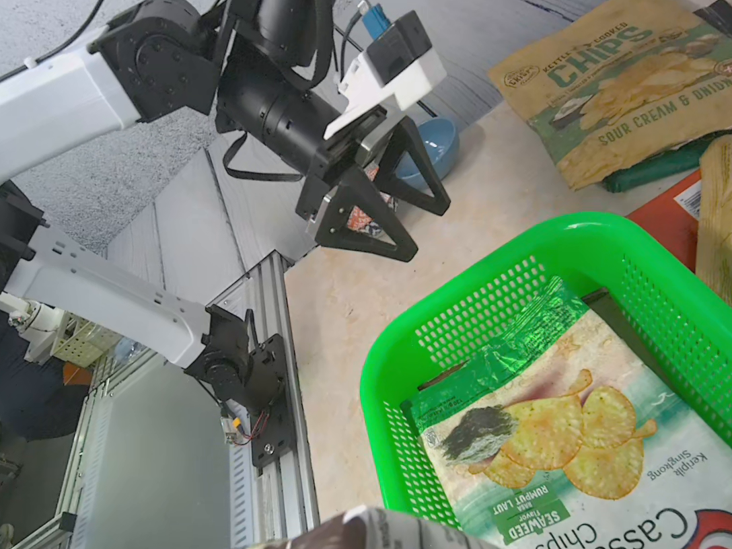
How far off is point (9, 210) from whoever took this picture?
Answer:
411 millimeters
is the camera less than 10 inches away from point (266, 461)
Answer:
no
